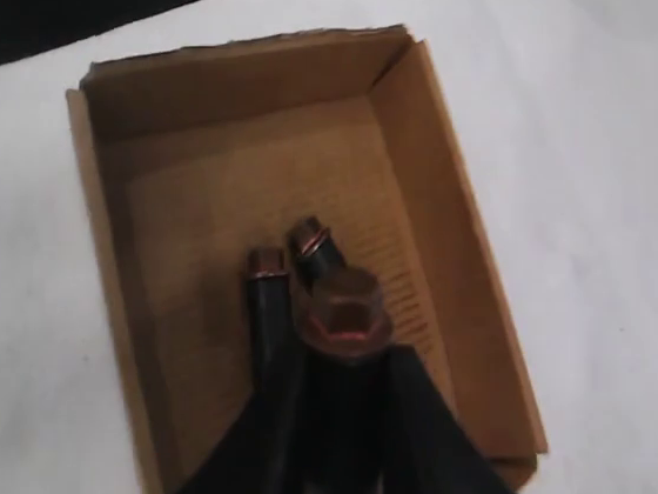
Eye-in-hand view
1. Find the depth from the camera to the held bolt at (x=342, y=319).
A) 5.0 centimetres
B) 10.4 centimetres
B
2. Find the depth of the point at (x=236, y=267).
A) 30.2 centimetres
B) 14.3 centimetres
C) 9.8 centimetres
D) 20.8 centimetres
D
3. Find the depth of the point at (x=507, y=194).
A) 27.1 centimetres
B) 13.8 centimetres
A
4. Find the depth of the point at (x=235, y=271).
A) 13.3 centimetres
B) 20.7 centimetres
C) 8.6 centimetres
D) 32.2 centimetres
B
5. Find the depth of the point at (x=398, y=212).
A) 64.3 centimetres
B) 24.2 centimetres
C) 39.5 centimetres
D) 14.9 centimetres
B
